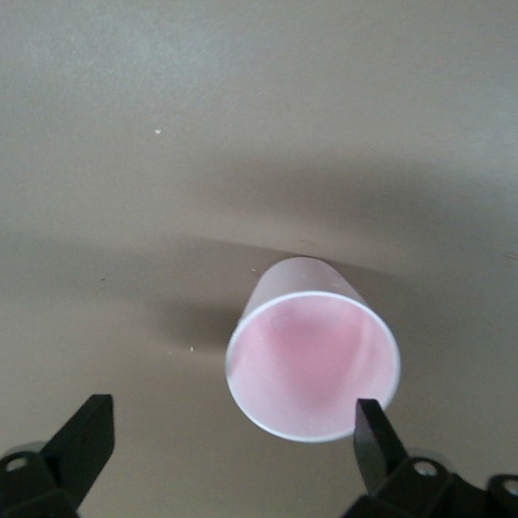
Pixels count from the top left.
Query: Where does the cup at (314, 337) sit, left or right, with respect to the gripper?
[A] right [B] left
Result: A
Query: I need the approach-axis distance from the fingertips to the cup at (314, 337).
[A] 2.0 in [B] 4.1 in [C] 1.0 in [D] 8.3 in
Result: B
